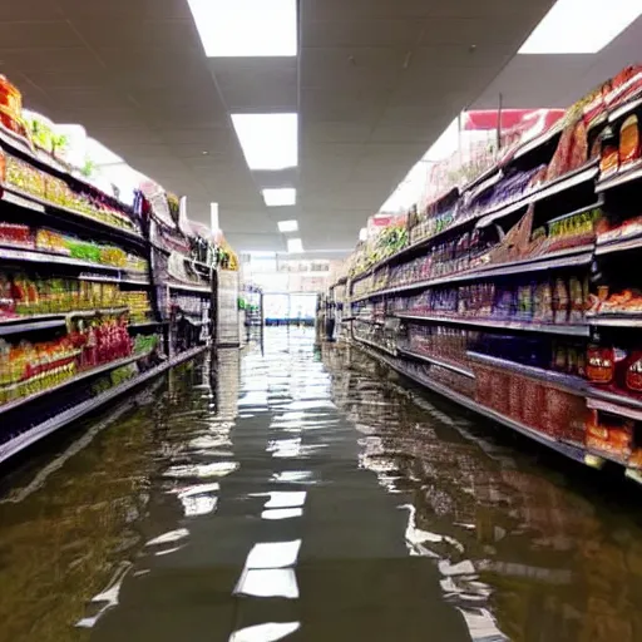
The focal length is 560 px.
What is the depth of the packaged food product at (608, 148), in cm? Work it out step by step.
Edges: (608, 125), (608, 176)
Actual size ≈ 22.4 cm
Size in the image = 176 − 125 = 51 px
Depth = focal length × actual size / size in the image = 560 × 22.4 / 51 = 246.0 cm
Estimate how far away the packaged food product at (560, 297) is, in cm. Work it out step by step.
Edges: (560, 277), (560, 323)
Actual size ≈ 25.0 cm
Size in the image = 323 − 277 = 46 px
Depth = focal length × actual size / size in the image = 560 × 25.0 / 46 = 304.3 cm
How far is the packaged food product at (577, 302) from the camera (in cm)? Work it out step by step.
Edges: (576, 276), (576, 322)
Actual size ≈ 24.4 cm
Size in the image = 322 − 276 = 46 px
Depth = focal length × actual size / size in the image = 560 × 24.4 / 46 = 297.0 cm
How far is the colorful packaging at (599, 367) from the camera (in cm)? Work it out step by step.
Edges: (599, 346), (599, 384)
Actual size ≈ 17.0 cm
Size in the image = 384 − 346 = 38 px
Depth = focal length × actual size / size in the image = 560 × 17.0 / 38 = 250.5 cm
